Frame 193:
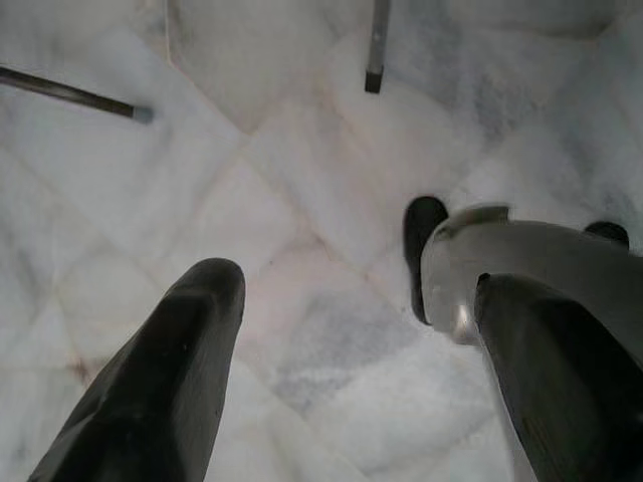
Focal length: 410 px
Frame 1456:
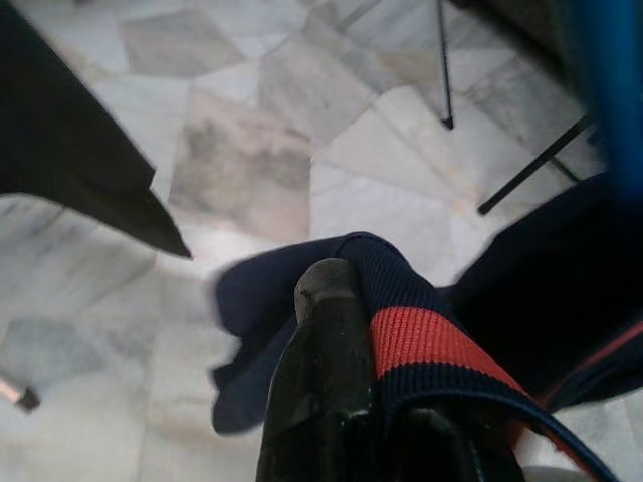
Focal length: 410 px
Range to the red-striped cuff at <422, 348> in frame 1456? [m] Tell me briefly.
Somewhere near 0.059 m.

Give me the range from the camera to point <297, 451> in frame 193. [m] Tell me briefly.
0.694 m.

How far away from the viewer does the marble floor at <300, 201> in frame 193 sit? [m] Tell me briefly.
Approximately 0.637 m.

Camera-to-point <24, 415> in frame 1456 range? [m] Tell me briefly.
0.710 m, roughly.

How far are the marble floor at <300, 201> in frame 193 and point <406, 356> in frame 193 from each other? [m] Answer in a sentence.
That's roughly 0.295 m.

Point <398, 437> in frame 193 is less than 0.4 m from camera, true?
No.

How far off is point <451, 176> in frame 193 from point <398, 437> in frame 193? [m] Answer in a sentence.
It comes to 0.427 m.

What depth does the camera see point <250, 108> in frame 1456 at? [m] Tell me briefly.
Approximately 1.045 m.

